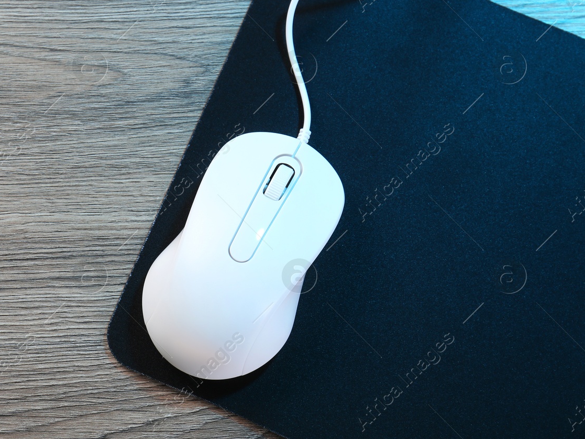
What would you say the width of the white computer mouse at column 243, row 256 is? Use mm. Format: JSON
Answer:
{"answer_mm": 54}
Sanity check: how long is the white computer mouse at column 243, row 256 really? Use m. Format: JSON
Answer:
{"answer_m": 0.106}
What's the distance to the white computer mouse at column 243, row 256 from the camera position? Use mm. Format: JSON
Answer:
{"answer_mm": 279}
